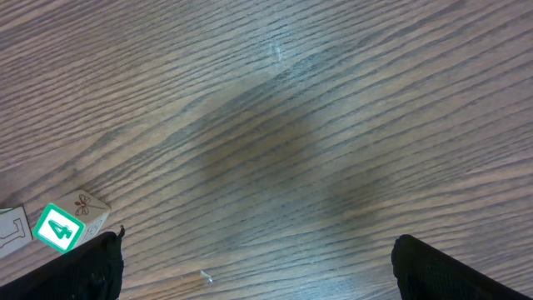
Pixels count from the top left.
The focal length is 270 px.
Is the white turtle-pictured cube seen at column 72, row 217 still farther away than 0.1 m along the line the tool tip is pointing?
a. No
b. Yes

a.

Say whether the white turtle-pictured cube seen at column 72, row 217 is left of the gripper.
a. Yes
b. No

a.

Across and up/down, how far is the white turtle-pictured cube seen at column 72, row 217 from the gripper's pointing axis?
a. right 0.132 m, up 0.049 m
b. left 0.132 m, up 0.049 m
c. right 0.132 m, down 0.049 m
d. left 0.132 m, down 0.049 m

d.

